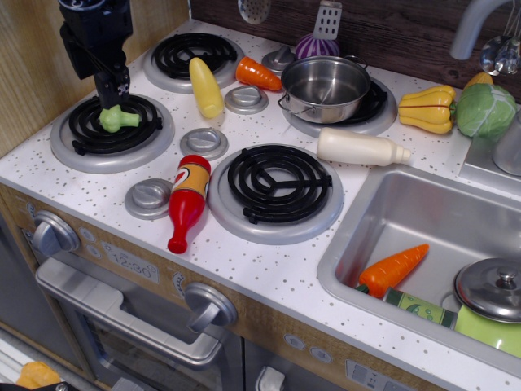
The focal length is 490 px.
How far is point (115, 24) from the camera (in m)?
0.434
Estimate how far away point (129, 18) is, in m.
0.439
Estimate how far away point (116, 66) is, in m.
0.428
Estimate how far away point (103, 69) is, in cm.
44.3
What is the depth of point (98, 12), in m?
0.414
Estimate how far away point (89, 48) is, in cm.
43.5
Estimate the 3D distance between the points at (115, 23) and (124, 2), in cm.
2.1
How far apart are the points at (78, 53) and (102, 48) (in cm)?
5.9
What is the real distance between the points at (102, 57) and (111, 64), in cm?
1.2
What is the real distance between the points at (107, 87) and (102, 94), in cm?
1.1
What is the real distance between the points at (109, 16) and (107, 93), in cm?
6.7
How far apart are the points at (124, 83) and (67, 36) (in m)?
0.080
